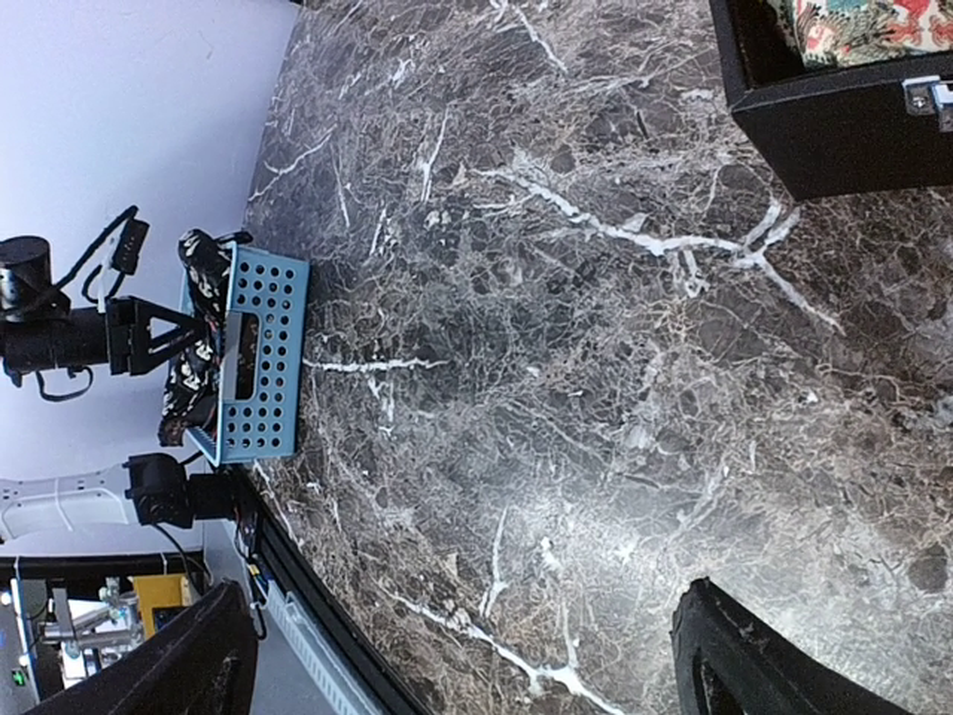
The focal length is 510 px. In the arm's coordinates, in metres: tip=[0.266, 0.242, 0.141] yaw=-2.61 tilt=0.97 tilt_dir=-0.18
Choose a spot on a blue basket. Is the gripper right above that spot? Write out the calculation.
Blue basket: pixel (265, 283)
Going straight down, the gripper lands at: (714, 513)
Offset right in the image ≈ -0.372 m
Offset up in the image ≈ 0.164 m
Image right, in the arm's axes = (cos(yaw), sin(yaw)) = (cos(-2.61), sin(-2.61)) = (-0.862, -0.507)
Image up, in the arm's axes = (-sin(yaw), cos(yaw)) = (0.507, -0.862)
Move = offset right · image right + offset up · image up = -0.372 · (-0.862, -0.507) + 0.164 · (0.507, -0.862) = (0.404, 0.047) m
Goal = tip + move = (0.266, 0.242) + (0.404, 0.047) = (0.670, 0.289) m
Length of the move = √(0.404² + 0.047²) = 0.407 m
Lined up (within 0.02 m)? 0.407 ≥ 0.02, so no
